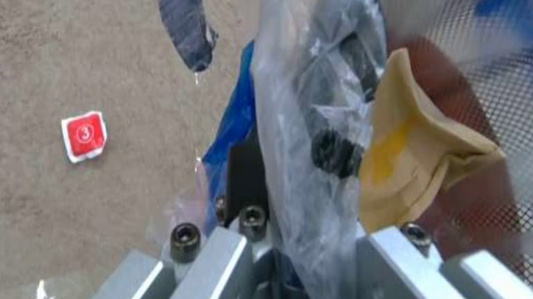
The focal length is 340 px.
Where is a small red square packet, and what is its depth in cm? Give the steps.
Position in the image: (84, 136)
Edges: (64, 143), (106, 130)
Size in the image = sqrt((106 - 64)^2 + (143 - 130)^2) = 44 px
Actual size: about 5.0 cm
Depth = focal length * actual size / size in the image = 340 * 5.0 / 44 = 38.6 cm
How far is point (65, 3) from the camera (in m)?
0.455
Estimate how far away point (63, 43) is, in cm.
43.9
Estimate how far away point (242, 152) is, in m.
0.113
